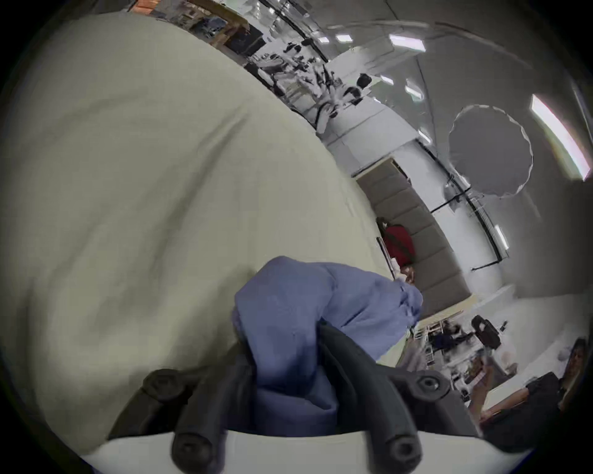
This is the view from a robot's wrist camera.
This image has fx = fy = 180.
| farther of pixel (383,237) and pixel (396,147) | pixel (396,147) |
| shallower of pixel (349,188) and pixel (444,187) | pixel (349,188) |
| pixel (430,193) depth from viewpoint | 5.5 metres |
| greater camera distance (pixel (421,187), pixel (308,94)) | pixel (421,187) |
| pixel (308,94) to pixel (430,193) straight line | 5.7 metres |
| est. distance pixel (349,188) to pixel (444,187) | 7.3 metres |
